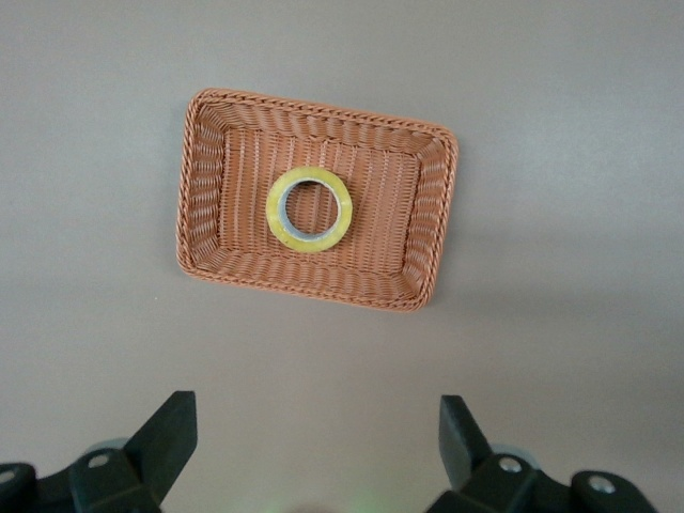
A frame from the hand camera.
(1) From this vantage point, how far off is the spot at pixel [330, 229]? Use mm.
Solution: 554mm
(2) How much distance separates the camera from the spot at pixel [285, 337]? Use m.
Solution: 0.627m
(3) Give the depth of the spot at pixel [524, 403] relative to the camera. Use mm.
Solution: 642mm
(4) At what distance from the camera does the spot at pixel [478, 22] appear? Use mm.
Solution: 544mm
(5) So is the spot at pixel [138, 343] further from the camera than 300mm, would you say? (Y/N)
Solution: Y
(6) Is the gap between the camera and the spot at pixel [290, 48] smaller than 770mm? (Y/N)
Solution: Y
